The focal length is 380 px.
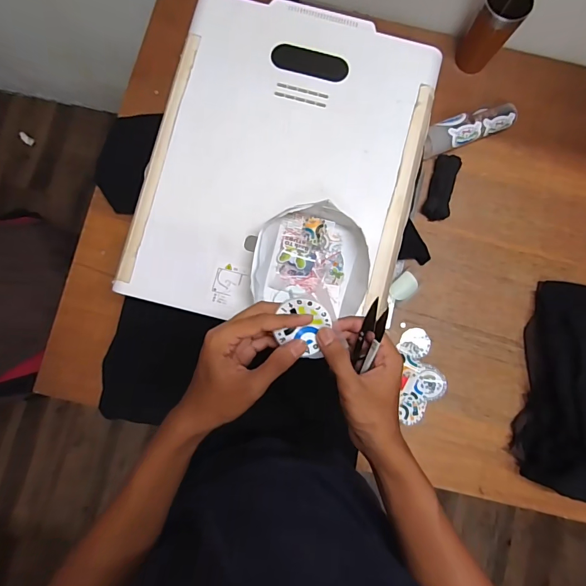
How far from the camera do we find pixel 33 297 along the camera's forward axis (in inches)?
46.37

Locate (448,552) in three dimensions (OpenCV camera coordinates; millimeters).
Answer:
(149, 248, 366)

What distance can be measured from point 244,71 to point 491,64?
1.768ft

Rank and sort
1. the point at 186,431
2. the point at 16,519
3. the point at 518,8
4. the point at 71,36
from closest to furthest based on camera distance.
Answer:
1. the point at 186,431
2. the point at 518,8
3. the point at 16,519
4. the point at 71,36

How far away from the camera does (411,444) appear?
29.22 inches

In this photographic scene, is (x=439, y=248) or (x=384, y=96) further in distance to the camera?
(x=439, y=248)

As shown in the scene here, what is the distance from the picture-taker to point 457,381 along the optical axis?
2.401ft

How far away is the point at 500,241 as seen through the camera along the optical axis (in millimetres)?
746

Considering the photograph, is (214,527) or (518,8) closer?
(214,527)

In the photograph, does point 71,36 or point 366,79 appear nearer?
point 366,79

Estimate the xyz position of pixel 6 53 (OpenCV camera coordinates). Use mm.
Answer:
(-1168, -978, 1587)

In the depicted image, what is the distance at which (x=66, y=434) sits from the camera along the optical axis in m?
1.439

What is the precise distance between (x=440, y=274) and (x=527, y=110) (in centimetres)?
38.4

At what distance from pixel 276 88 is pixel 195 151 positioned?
16.3 cm

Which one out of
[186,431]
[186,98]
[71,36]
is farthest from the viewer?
[71,36]

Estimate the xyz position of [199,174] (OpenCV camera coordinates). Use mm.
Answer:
(-142, -178, 583)

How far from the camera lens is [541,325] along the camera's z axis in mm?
709

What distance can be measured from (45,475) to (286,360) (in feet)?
4.958

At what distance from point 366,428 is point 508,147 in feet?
2.236

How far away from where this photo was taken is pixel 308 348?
0.385 metres

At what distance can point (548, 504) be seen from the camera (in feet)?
2.307

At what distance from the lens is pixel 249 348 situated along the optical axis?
40.4 cm

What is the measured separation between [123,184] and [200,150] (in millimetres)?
257
